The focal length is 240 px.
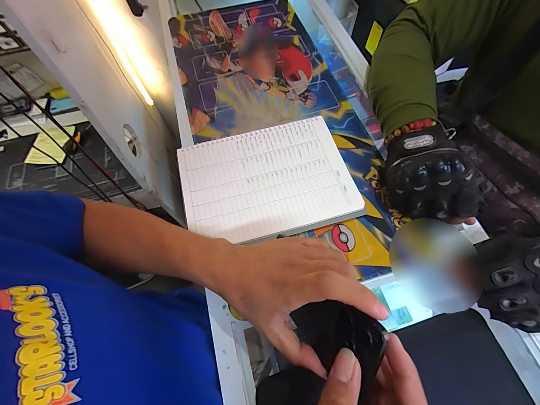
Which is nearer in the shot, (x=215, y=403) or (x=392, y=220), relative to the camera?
(x=215, y=403)

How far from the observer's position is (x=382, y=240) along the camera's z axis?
347 mm

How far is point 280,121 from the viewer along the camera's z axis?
441 mm

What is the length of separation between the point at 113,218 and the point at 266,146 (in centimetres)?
24.4

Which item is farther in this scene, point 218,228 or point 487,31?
point 487,31

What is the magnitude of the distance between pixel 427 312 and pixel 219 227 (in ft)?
0.970

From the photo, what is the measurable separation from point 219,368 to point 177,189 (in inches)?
30.90

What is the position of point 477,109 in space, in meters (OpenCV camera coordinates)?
(0.339, -0.153, 0.397)

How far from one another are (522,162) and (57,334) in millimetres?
598

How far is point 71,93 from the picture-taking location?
0.463 m

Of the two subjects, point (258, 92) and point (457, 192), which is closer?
point (457, 192)

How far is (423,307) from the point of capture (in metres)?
0.312

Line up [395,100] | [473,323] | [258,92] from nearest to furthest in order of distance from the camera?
1. [473,323]
2. [395,100]
3. [258,92]

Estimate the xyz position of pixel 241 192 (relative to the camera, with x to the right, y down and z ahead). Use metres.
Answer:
(-0.043, -0.015, 0.374)

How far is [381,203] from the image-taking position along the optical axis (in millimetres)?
369

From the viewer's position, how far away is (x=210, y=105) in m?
0.460

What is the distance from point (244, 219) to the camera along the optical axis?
0.354 meters

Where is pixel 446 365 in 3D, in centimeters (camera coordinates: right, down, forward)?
(21.1, 19.5, 28.9)

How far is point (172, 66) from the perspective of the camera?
50.1 cm

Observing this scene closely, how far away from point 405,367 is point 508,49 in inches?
19.19

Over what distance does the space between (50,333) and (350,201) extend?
0.342 meters

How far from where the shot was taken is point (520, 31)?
35.8 centimetres

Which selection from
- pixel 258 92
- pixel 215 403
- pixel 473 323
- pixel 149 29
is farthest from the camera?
pixel 149 29
